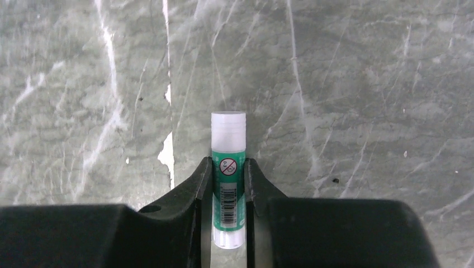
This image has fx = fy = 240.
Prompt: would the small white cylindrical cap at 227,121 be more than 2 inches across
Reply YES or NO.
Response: NO

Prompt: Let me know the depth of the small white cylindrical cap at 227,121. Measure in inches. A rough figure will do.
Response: 5 inches

